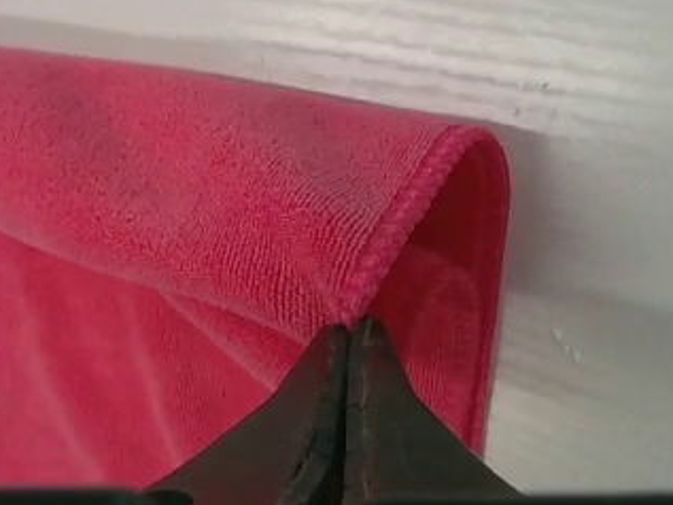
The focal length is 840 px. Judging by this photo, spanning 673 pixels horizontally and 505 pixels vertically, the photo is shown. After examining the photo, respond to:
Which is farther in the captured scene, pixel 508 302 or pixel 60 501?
pixel 508 302

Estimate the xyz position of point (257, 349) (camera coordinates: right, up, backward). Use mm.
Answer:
(-18, -22, -196)

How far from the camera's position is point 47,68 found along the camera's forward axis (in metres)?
0.219

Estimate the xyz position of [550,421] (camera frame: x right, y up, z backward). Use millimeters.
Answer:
(51, -40, -198)

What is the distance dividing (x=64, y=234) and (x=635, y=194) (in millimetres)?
130

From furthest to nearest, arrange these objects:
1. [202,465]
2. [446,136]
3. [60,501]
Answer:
[446,136] → [202,465] → [60,501]

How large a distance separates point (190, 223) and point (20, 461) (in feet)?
0.470

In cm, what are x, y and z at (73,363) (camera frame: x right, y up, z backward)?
(-7.9, -3.4, -25.9)

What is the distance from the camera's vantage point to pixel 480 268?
0.191 metres

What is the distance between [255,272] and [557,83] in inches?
3.16

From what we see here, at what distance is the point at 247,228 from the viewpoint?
0.543ft

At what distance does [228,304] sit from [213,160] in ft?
0.101

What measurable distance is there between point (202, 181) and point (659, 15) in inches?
4.03

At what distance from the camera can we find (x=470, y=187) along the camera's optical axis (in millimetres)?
176

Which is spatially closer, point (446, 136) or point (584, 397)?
point (446, 136)

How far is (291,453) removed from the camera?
3.49 inches

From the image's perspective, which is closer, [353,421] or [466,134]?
[353,421]

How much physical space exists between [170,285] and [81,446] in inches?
4.03

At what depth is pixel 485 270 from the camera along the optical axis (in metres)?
0.191

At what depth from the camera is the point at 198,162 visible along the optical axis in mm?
180

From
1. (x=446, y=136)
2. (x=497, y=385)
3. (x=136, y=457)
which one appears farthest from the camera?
(x=136, y=457)

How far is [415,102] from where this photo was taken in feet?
0.665

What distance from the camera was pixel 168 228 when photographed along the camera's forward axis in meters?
0.178
